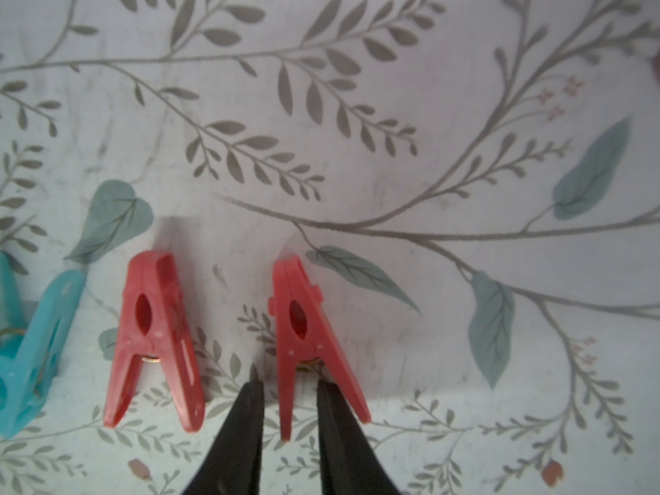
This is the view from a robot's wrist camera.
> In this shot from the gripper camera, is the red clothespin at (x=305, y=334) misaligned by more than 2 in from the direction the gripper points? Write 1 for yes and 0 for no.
0
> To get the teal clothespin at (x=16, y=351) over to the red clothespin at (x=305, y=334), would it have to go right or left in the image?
Right
